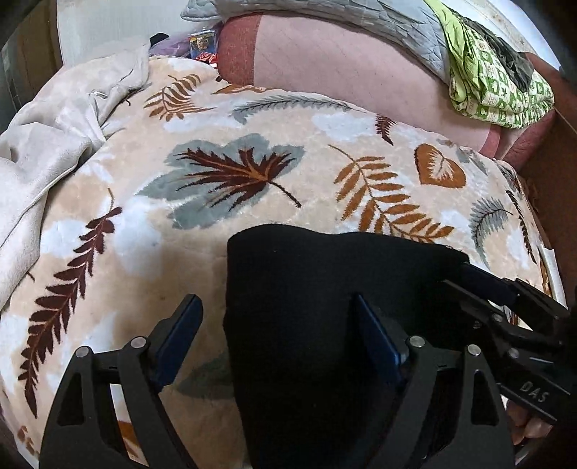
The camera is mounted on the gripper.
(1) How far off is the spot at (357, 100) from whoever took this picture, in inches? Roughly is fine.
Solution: ~15 inches.
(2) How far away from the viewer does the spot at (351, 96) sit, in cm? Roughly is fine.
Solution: ~38 centimeters.
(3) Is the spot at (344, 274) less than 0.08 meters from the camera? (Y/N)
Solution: N.
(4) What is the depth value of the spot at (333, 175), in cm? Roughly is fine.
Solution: ~23 centimeters.
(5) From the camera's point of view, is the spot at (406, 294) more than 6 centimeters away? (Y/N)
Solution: Y.
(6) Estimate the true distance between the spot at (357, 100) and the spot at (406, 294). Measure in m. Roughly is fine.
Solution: ~0.44 meters.
